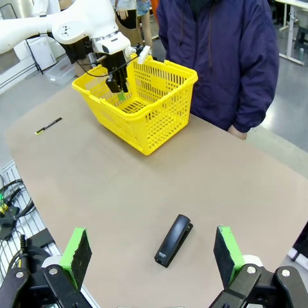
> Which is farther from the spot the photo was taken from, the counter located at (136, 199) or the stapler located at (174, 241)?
the counter
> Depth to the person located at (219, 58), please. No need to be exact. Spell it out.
sixty-two centimetres
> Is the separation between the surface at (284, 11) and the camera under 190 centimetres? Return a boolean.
false
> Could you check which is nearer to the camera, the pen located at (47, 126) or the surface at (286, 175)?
the surface at (286, 175)
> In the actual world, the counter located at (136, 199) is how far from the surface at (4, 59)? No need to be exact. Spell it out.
four hundred twenty-six centimetres
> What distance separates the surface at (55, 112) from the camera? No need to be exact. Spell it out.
ninety-nine centimetres
